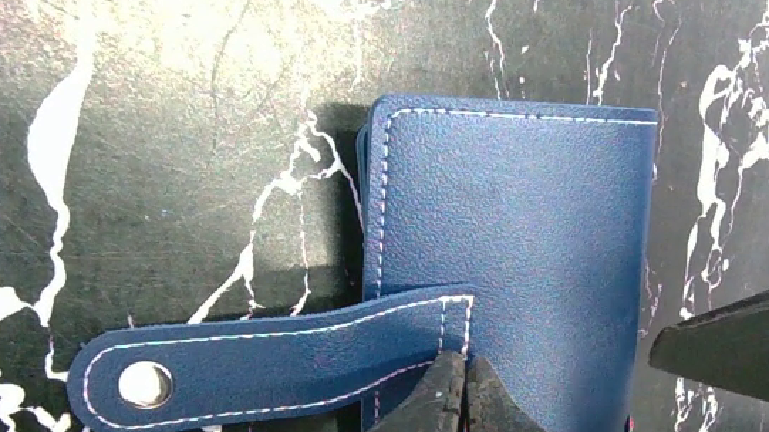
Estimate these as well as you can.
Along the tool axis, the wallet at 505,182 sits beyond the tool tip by 2.6 cm.
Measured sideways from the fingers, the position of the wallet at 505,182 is 1.0 cm to the right.
